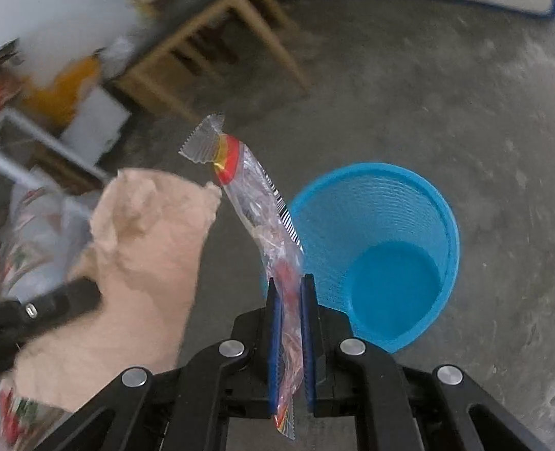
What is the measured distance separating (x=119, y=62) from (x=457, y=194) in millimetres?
1571

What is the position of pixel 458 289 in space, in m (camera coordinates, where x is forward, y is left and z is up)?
(0.441, -0.289, -0.106)

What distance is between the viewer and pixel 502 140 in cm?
47.9

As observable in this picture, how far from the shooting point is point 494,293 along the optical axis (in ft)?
1.322

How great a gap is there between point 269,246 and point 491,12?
987 mm

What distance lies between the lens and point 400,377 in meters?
0.065

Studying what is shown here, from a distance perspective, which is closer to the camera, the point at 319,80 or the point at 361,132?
the point at 361,132

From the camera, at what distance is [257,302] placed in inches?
26.24

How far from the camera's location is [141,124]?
5.010 ft

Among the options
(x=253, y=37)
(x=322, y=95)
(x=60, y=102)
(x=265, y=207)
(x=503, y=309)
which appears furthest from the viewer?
(x=60, y=102)

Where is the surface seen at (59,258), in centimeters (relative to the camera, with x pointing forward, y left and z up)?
(48.7, 40.9, -6.7)

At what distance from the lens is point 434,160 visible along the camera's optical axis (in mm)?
554

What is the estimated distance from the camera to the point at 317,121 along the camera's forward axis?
30.74 inches

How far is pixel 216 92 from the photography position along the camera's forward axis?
117.3 centimetres

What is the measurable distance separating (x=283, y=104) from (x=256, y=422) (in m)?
0.833

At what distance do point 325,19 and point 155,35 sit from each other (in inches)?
26.05

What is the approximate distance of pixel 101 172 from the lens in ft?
4.798

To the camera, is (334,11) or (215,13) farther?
(334,11)

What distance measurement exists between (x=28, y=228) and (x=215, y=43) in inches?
40.38

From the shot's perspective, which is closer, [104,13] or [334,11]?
[334,11]

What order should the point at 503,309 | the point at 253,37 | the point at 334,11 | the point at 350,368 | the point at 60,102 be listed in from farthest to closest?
the point at 60,102 → the point at 253,37 → the point at 334,11 → the point at 503,309 → the point at 350,368

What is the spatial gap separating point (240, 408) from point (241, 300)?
63.9 centimetres

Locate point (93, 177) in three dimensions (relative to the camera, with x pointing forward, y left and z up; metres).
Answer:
(1.483, 0.991, 0.245)
